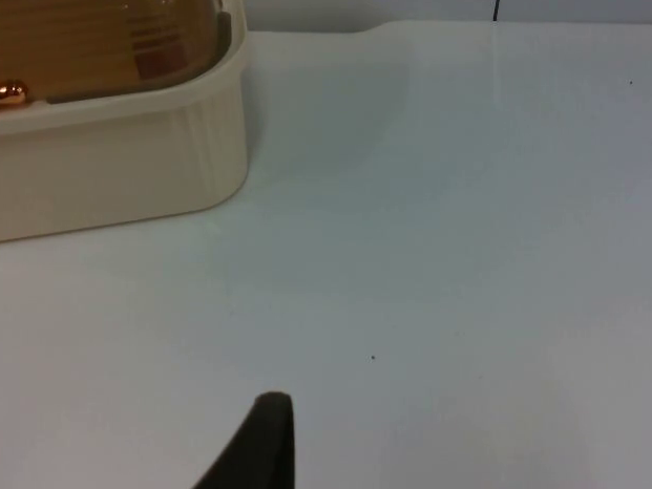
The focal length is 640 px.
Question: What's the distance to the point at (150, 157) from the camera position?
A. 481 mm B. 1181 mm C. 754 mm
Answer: A

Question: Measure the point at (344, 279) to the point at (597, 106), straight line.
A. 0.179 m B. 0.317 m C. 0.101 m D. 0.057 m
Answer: B

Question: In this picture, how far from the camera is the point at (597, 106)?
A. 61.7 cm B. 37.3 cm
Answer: A

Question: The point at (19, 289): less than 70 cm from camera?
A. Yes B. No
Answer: A

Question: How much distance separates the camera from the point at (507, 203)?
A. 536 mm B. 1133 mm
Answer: A

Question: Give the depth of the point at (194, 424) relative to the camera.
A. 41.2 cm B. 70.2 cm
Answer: A

